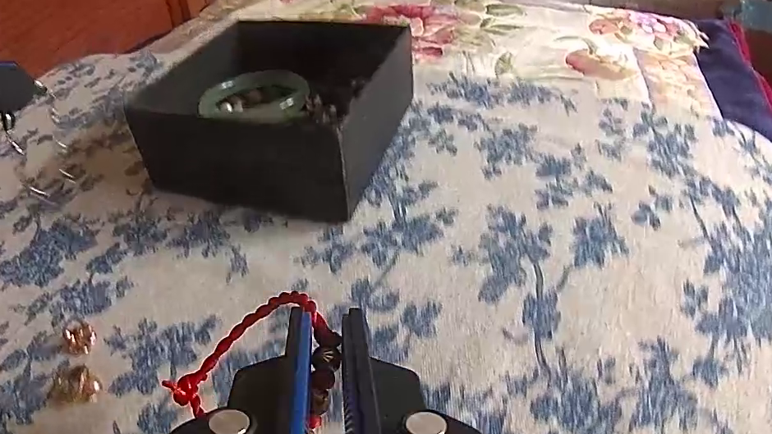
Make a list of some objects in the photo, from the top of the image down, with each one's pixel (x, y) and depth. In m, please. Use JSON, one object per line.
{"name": "green jade bangle", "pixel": [291, 91], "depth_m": 0.339}
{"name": "black box", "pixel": [305, 167], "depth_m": 0.236}

